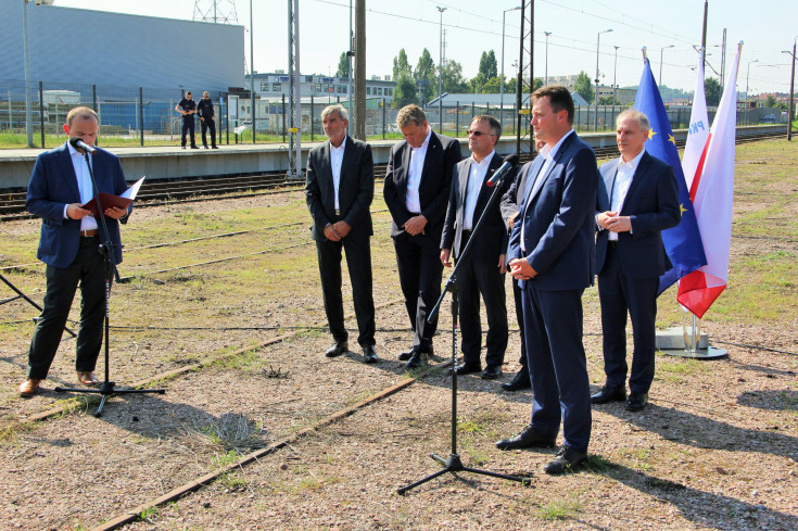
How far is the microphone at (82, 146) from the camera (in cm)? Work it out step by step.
Opposite edges: (70, 138), (94, 153)
Physical size across the view ≈ 21.0 cm
Apparent size = √((94 − 70)² + (153 − 138)²) = 28 px
Focal length ≈ 770 px
Distance from the camera = focal length × physical size ÷ apparent size = 770 × 21.0 ÷ 28 = 577.5 cm
